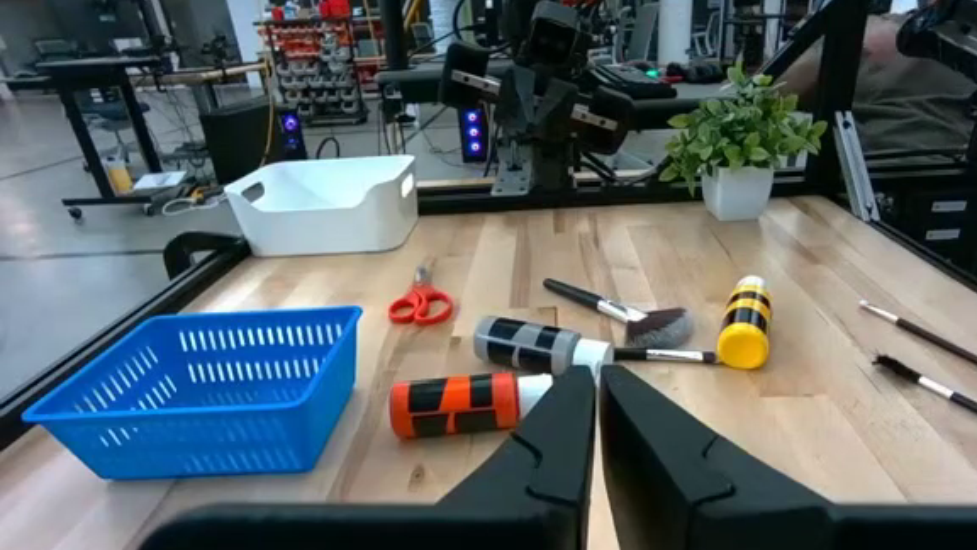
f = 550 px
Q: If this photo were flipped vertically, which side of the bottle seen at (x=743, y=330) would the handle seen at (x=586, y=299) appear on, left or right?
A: left
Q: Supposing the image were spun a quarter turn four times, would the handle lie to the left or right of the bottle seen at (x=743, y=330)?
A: left
